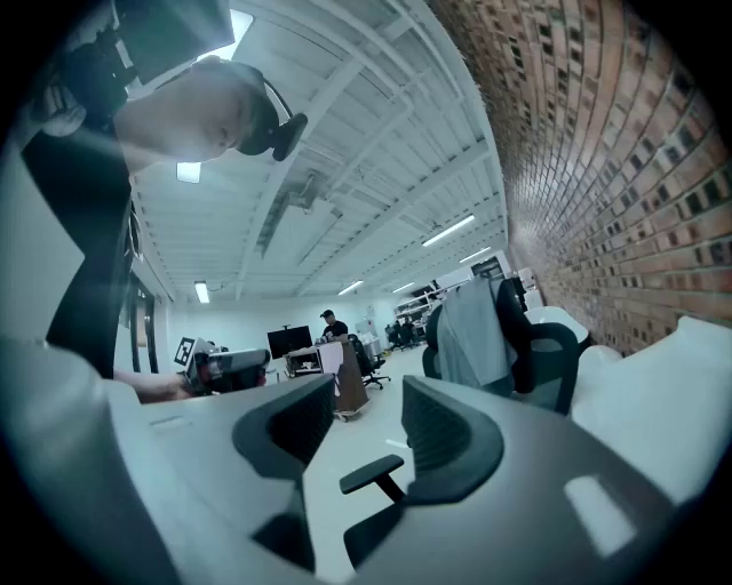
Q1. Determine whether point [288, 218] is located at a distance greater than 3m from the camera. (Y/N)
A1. N

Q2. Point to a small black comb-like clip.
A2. Small black comb-like clip not found

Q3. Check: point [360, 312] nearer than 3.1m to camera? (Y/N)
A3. N

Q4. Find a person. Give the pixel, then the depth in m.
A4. [331, 325], 2.99m

